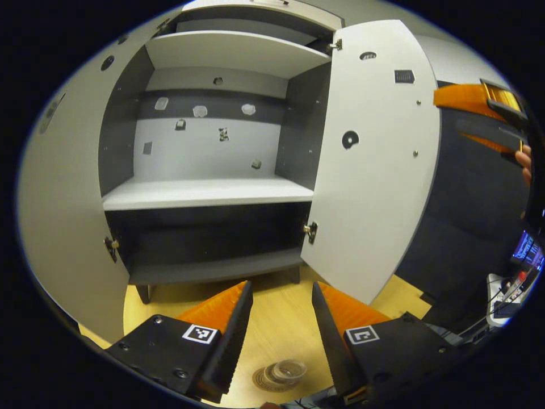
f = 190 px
> Estimate the camera's range to the wooden table at pixel [279, 318]. Tell me briefly.
Maybe 349mm.
> So how far away from us is the cabinet at pixel [205, 193] in this picture? Tell me briefly.
Maybe 349mm.
> How far away from the viewer does the spot at [434, 243] sit? Tell me briefly.
The spot at [434, 243] sits about 656mm away.
> Which object, the spot at [382, 220] or the spot at [223, 250], has more distance to the camera? Tell me briefly.
The spot at [223, 250] is more distant.
> How much distance lies between the wooden table at pixel [279, 318] and the cabinet at pixel [205, 193], point to point? Tell me briefly.
Just about 360mm.
